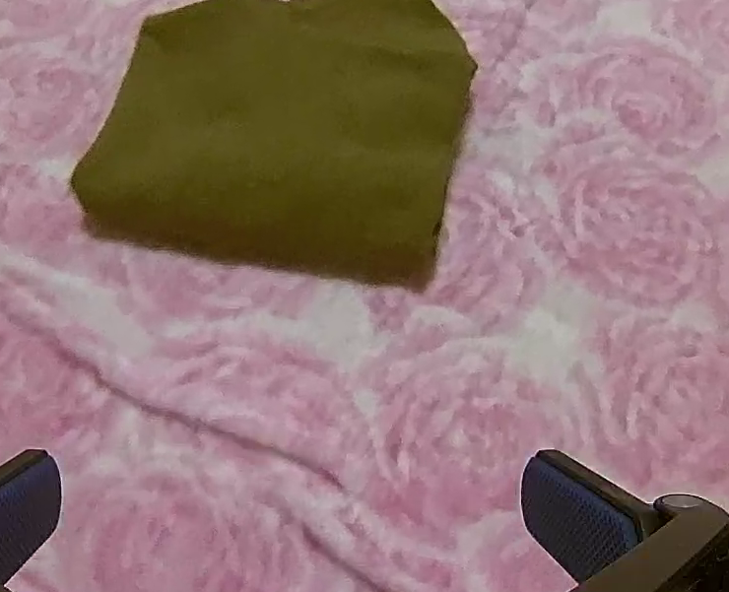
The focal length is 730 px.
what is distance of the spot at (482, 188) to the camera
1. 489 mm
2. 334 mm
1. 489 mm

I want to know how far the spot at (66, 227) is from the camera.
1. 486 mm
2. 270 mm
1. 486 mm

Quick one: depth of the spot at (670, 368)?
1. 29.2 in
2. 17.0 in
2. 17.0 in

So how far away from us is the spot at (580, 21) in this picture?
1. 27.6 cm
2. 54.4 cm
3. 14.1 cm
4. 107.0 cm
2. 54.4 cm

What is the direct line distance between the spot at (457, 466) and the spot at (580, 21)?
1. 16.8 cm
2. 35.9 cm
2. 35.9 cm

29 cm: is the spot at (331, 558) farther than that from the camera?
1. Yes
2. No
1. Yes

